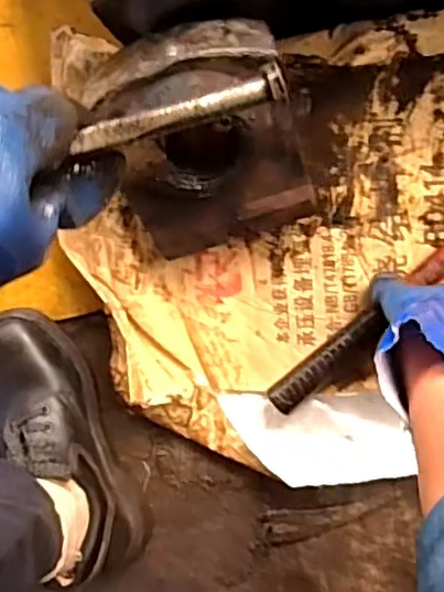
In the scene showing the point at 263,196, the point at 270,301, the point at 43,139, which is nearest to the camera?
the point at 43,139

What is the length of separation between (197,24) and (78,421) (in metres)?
0.388

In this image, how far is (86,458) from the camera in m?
0.659

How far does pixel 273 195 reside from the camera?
60.1cm

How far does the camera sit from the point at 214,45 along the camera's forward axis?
50.2 cm

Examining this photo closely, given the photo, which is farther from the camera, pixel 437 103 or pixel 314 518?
pixel 314 518

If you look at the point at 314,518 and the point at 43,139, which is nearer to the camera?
the point at 43,139

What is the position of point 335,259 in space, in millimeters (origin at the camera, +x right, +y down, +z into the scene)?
(112, -37, 664)

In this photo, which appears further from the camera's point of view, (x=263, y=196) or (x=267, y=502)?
(x=267, y=502)

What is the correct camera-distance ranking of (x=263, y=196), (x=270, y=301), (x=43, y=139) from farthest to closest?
(x=270, y=301) > (x=263, y=196) > (x=43, y=139)

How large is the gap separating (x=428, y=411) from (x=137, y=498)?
0.356 metres

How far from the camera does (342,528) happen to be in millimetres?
707

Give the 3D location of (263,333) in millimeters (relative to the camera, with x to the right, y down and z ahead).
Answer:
(43, 36, 694)

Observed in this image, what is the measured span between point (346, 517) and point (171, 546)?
18.3 cm

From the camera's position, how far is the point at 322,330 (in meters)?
0.679

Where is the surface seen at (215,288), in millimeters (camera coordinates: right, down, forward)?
(-6, -9, 688)

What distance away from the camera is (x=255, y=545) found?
0.722 metres

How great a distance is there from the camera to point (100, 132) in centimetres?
28.7

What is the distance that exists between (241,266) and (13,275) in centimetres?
42.1

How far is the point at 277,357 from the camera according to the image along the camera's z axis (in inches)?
27.38

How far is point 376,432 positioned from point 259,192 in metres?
0.273

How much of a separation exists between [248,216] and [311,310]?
0.409 ft

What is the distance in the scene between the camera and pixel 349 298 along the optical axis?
2.196 ft
